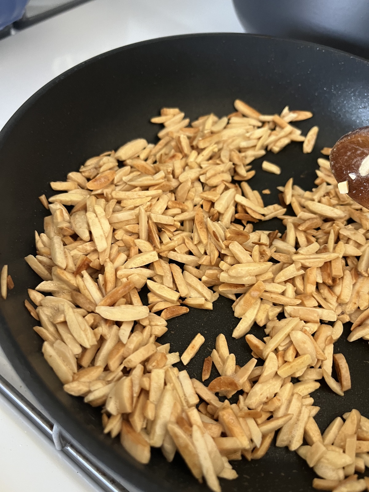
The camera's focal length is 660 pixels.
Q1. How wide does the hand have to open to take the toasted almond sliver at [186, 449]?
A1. 0.2 inches

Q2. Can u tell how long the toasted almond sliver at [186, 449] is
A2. 0.8 inches

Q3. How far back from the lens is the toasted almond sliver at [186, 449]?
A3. 8.3 inches

